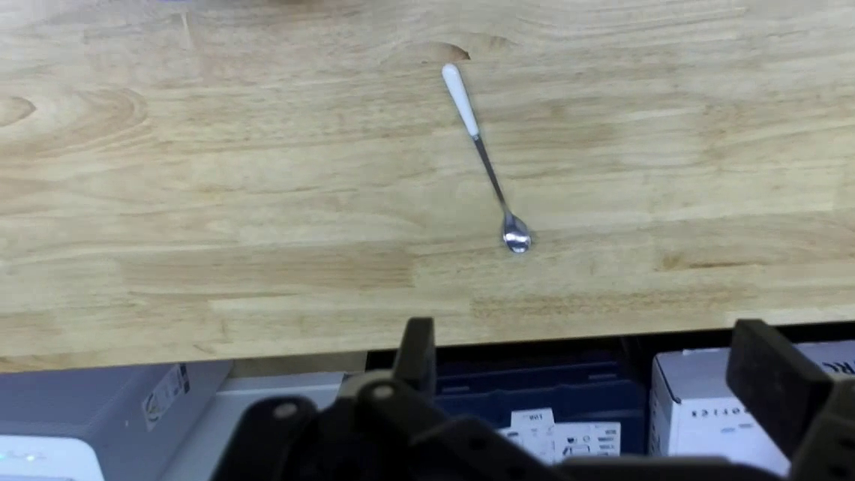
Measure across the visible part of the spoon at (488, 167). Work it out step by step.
Actual size ≈ 17.6 cm
Edge pixels: (447, 64), (523, 252)
Size in the image = sqrt((523 - 447)^2 + (252 - 64)^2) = 203 px
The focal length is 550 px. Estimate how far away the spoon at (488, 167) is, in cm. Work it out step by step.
Depth = focal length * actual size / size in the image = 550 * 17.6 / 203 = 47.7 cm
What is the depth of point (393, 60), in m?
0.45
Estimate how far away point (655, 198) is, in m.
0.50
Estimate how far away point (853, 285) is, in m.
0.54
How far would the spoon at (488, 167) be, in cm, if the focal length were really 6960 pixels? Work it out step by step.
Depth = focal length * actual size / size in the image = 6960 * 17.6 / 203 = 603.4 cm
